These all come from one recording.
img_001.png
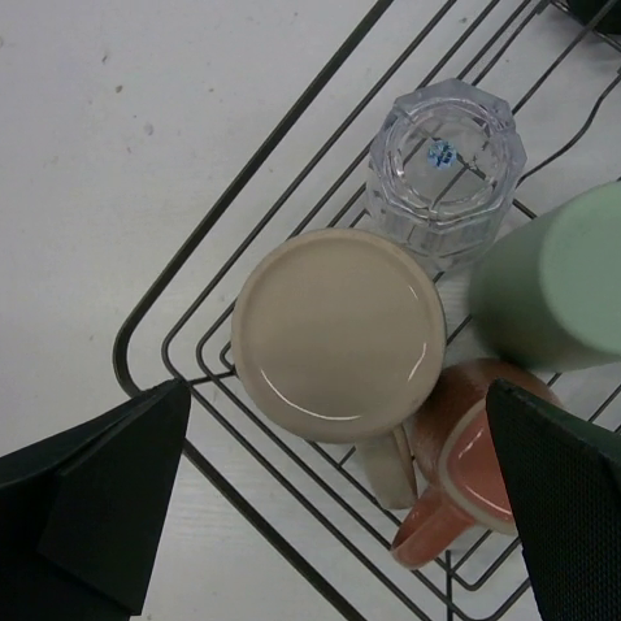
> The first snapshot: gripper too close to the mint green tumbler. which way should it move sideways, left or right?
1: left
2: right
1
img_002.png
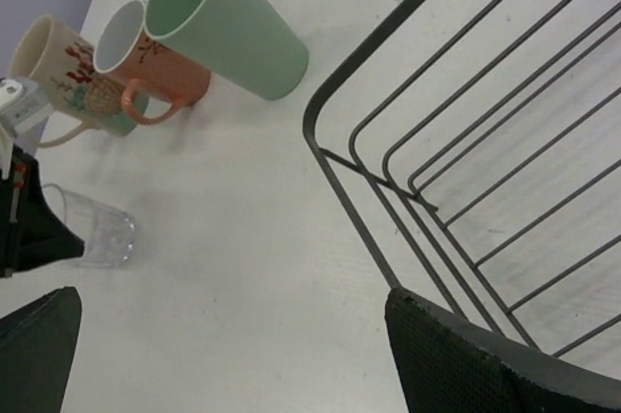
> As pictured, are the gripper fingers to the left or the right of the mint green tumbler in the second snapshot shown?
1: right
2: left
1
